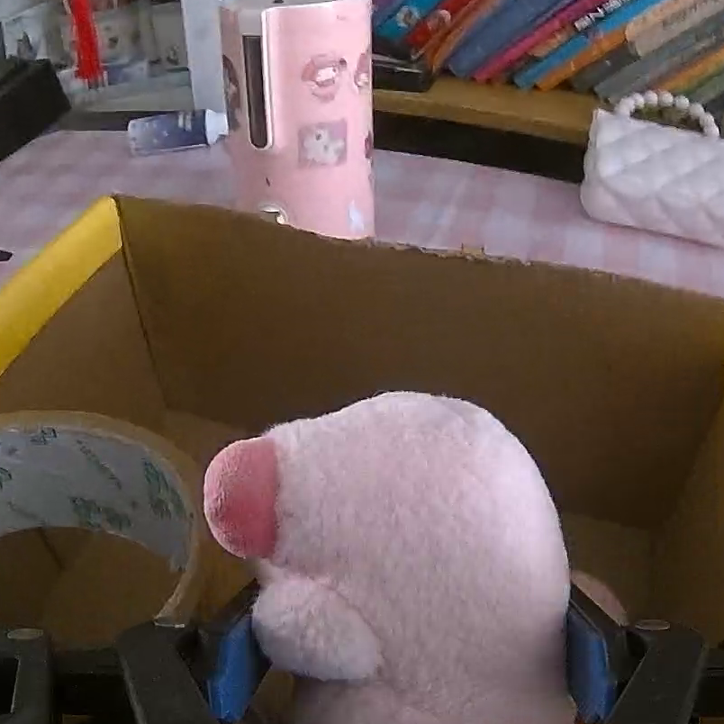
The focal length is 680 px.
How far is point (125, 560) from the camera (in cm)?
25.4
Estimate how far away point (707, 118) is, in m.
0.45
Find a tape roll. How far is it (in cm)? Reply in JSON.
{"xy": [20, 520], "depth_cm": 16.7}
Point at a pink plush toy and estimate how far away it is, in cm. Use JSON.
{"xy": [416, 556], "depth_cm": 10.8}
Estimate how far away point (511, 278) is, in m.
0.20
